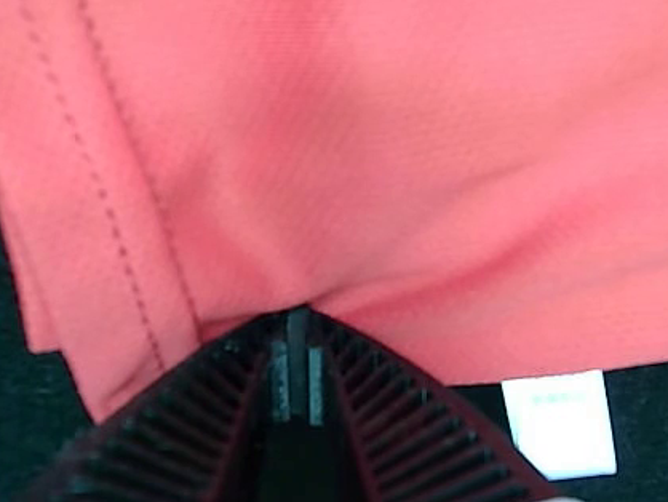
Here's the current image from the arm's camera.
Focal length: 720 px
### From where the camera sits, does the small white tag at pixel (563, 424) lie nearer than the spot at (344, 112)?
No

### Work out how far the spot at (314, 10) is from the camera's viewpoint. Measure in mm.
101 mm

### Where along the depth axis is the spot at (601, 213), counting from the camera (mm)?
116 mm

